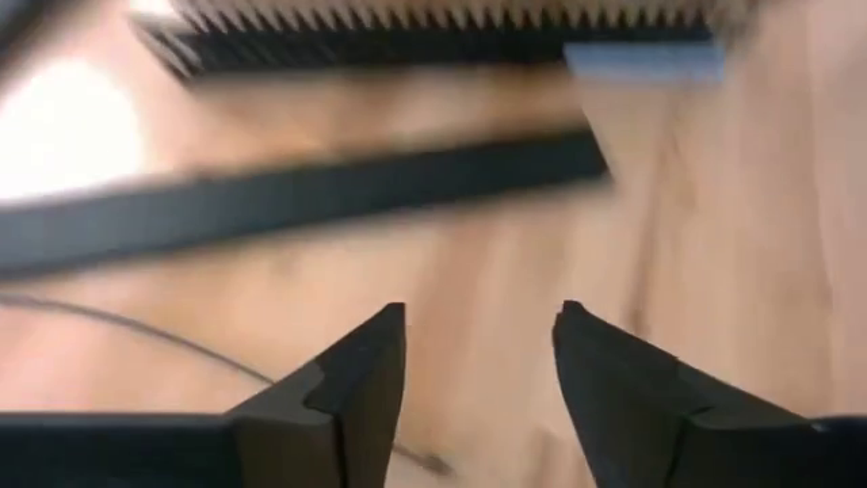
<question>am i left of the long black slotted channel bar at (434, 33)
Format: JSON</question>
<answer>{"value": false}</answer>
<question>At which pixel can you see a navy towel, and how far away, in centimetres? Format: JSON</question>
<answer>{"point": null, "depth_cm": null}</answer>
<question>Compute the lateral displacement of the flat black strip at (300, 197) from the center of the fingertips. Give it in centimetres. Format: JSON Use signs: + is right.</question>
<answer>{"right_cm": -9}</answer>
